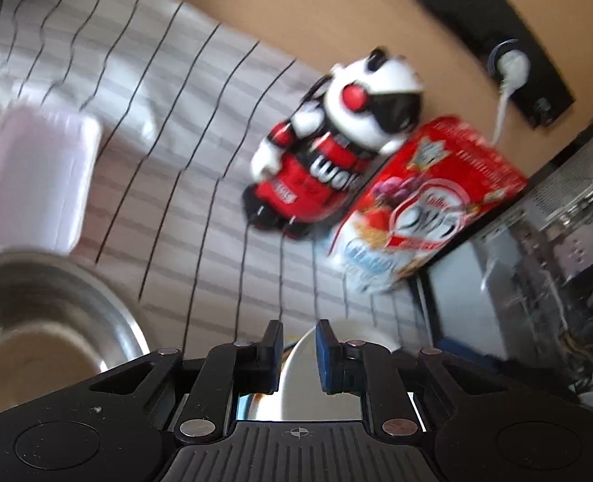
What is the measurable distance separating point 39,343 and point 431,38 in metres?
0.490

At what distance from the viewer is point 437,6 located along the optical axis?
27.5 cm

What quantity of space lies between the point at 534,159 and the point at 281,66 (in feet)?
1.371

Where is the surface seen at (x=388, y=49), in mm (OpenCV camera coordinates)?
(107, -224, 349)

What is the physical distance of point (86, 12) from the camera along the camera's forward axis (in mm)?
268

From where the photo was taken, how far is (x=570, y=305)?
0.997 ft

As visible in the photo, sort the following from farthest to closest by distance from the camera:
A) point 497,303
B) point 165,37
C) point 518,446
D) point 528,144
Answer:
point 528,144 > point 497,303 > point 165,37 > point 518,446

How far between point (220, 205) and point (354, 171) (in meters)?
0.162

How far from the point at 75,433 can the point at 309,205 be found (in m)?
0.326

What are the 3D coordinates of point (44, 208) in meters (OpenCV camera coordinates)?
(-0.236, -0.031, 0.259)

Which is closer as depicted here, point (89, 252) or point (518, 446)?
point (518, 446)

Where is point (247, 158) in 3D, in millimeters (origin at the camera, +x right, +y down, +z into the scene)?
(-61, -102, 417)

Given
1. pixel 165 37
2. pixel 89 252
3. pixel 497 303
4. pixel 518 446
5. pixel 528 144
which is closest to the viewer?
pixel 518 446

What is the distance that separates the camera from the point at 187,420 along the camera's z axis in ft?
0.203

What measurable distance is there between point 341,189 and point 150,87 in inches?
9.19

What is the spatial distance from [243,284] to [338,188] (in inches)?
5.49

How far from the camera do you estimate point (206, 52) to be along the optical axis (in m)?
0.349

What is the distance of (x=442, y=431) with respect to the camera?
5.6 centimetres

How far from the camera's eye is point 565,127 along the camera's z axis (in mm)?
387

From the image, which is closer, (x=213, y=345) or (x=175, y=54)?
(x=213, y=345)

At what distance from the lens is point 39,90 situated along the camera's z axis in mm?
274

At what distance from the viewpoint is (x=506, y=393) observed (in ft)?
0.209

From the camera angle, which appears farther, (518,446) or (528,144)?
(528,144)
